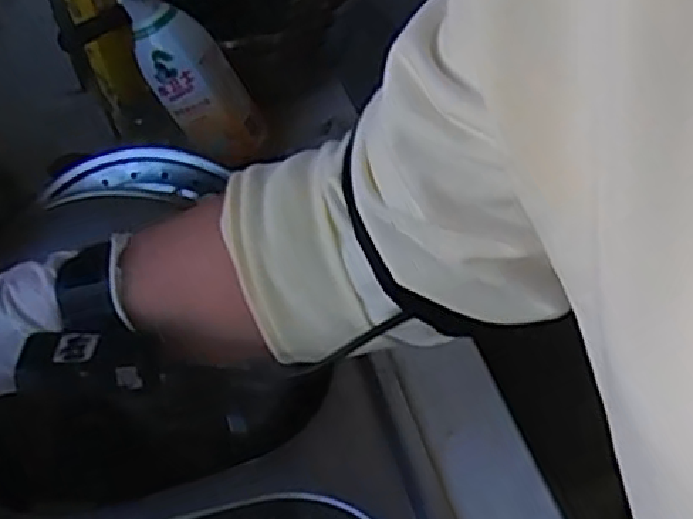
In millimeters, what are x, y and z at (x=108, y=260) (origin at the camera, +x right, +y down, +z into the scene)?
(-137, 0, 472)

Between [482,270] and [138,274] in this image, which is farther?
[138,274]

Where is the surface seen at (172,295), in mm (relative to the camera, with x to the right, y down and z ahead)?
(-96, 20, 455)

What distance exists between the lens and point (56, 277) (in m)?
0.471

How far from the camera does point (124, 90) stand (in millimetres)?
835

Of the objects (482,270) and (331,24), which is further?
(331,24)

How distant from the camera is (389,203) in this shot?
0.361 meters

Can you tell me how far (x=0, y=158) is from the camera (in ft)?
2.671

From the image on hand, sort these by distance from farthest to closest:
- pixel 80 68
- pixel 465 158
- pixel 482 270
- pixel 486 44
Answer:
1. pixel 80 68
2. pixel 482 270
3. pixel 465 158
4. pixel 486 44

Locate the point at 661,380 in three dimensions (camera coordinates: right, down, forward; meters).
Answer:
(0.100, 0.039, 0.268)

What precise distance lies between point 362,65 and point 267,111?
0.129m

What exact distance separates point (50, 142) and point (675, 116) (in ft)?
2.446

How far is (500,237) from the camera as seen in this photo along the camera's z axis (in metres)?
0.349

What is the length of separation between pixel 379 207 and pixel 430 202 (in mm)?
31

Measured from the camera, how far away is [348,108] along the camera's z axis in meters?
0.892

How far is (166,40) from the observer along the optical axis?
0.763 meters

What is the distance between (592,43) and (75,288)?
12.74 inches

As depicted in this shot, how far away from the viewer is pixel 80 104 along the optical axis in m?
0.868

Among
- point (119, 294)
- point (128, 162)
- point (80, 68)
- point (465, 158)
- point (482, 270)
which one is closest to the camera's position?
point (465, 158)

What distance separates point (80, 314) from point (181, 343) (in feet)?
0.192

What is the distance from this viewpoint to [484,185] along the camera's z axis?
333 millimetres

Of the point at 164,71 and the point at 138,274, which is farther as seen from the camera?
the point at 164,71

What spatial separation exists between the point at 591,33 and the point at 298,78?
66.5 cm
